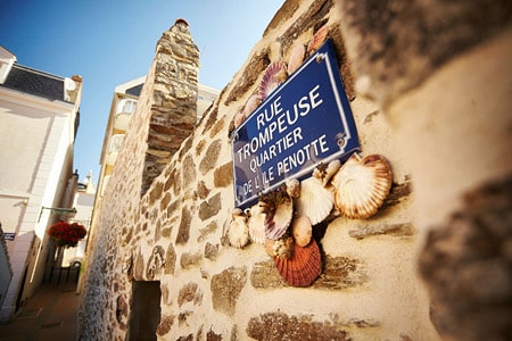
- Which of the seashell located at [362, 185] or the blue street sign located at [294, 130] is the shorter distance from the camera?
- The seashell, by the look of it.
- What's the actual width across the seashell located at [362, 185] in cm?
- Around 12.6 centimetres across.
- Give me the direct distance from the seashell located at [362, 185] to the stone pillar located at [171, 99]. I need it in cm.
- It comes to 200.5 centimetres.
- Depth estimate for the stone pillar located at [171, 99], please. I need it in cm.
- About 228.0 centimetres from the camera.
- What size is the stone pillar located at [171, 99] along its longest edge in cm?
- Probably 134.0 centimetres.
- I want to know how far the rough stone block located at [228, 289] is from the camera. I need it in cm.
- 89.7 centimetres, roughly.
